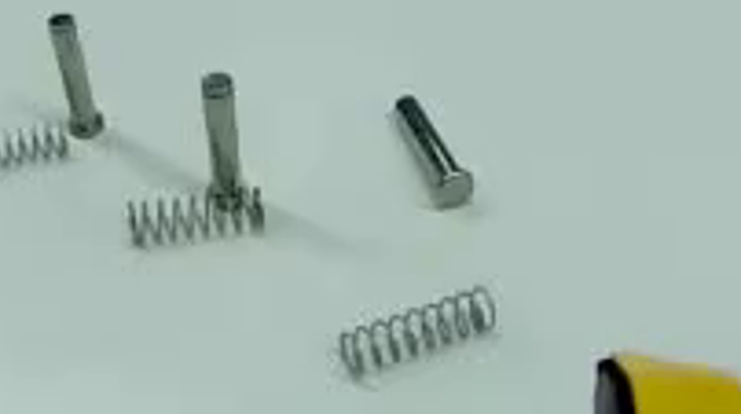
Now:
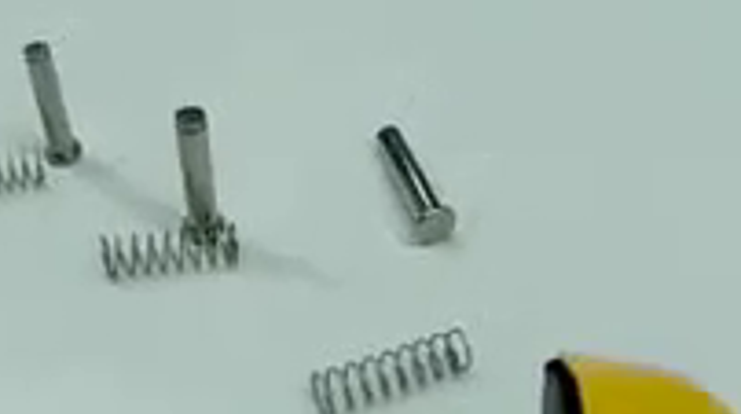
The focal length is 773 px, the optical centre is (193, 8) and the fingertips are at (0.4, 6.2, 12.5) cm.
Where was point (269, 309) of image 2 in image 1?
[290, 275]
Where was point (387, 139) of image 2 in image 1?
[405, 108]
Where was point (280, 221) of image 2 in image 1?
[301, 187]
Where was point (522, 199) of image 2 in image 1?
[537, 172]
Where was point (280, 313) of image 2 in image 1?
[301, 278]
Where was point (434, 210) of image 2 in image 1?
[453, 174]
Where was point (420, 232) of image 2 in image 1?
[439, 196]
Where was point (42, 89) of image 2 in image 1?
[65, 60]
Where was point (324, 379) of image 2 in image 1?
[353, 337]
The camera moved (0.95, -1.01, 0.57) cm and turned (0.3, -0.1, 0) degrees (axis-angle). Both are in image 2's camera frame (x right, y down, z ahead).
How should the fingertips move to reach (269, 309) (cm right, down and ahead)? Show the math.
Match in image 1: (290, 275)
Lens distortion: too large to triangulate
Estimated depth ≈ 25.8 cm
Right of the camera ≈ 2.7 cm
Down from the camera ≈ 10.7 cm
Offset = (right, down, depth) − fingertips = (2.7, 10.7, 25.8) − (0.4, 6.2, 12.5) = (2.3, 4.5, 13.3) cm
Is that point where the fingertips would close? no
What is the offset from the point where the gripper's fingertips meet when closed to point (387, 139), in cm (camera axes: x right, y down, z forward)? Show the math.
Match in image 1: (405, 108)
Lens distortion: small
Corrected for the turn = (405, 108) rotated by (-0.3, 0.1, 0) degrees = (407, 112)
Parallax in y = 112 − 139 = -27 px
Pixels from centre = 112 − 8 = 104 px
Depth = (focal length × move down − pixels from centre × move ahead) / parallax = (773 × (-1.01) − 104 × 0.57) / (-27) = (-780.73 − 59.28) / (-27) = -840.01 / (-27) = 31.1 cm
Right of the camera ≈ 8.1 cm
Down from the camera ≈ 5.4 cm
Offset = (right, down, depth) − fingertips = (8.1, 5.4, 31.1) − (0.4, 6.2, 12.5) = (7.7, -0.8, 18.6) cm
Is that point where the fingertips would close? no
